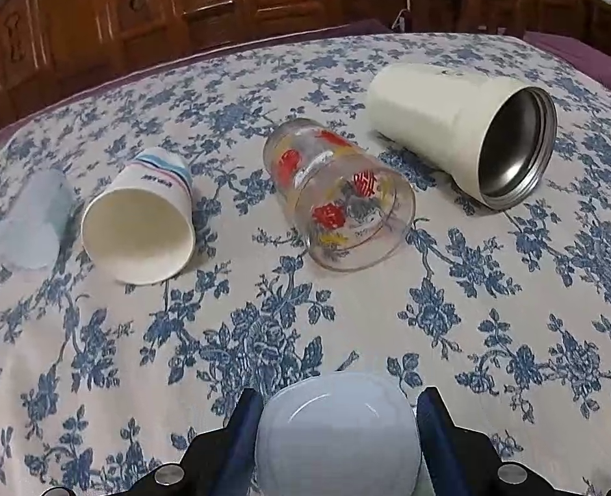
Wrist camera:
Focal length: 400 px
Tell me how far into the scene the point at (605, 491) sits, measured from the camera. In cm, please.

11.5 centimeters

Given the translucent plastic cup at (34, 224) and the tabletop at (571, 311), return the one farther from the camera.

the translucent plastic cup

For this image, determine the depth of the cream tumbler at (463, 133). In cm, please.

22.3 centimeters

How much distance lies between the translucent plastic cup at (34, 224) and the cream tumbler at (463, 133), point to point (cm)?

31.0 centimeters

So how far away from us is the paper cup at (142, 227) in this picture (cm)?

22.8 centimeters

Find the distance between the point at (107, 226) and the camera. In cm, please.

22.1 centimeters

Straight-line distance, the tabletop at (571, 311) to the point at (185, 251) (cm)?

23.2 centimeters

